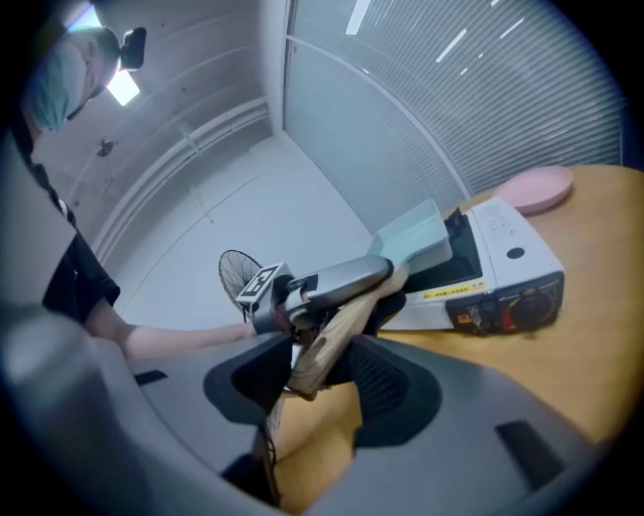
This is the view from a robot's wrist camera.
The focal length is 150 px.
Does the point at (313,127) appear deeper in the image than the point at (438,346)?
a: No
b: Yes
b: Yes
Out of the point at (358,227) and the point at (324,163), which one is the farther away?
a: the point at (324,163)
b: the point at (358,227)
b: the point at (358,227)
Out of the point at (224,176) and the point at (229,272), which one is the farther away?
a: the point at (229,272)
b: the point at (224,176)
b: the point at (224,176)
